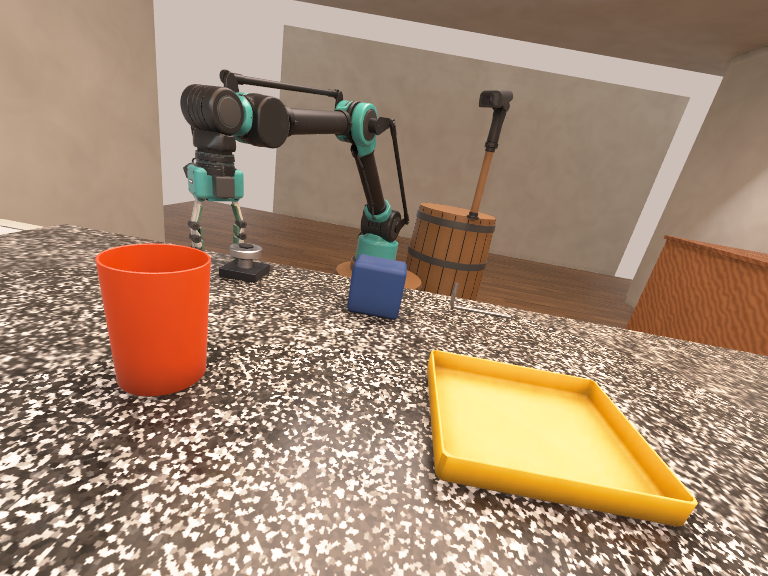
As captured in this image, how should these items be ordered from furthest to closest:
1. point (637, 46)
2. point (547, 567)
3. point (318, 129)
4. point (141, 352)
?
1. point (637, 46)
2. point (318, 129)
3. point (141, 352)
4. point (547, 567)

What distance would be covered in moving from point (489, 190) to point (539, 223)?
1.047m

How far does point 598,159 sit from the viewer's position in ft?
17.993

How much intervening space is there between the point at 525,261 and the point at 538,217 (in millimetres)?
771

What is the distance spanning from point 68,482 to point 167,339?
11.9cm

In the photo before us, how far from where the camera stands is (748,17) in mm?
2887

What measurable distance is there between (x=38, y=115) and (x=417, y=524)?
294.1cm

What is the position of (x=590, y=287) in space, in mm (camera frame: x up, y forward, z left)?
(7, 5001, -3013)

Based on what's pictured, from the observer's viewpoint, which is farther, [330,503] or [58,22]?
[58,22]

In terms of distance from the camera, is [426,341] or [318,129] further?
[318,129]

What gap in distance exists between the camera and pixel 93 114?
2.341m

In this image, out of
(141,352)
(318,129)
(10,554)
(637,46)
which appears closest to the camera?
(10,554)

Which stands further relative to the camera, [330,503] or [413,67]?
[413,67]

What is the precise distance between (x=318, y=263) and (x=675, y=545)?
3.743 metres

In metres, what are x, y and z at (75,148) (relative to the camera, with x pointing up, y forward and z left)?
(0.920, 2.261, 2.035)

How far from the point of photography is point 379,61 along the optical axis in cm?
526.2

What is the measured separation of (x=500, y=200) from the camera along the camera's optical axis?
19.042ft

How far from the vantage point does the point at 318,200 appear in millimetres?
6033

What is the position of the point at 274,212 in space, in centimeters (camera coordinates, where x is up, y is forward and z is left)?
(135.8, 616.3, 196.9)

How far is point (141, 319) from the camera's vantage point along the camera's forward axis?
299mm

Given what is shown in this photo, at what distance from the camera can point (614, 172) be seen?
18.142 feet

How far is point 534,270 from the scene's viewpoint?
5416mm

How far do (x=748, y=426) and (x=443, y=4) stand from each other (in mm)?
4488
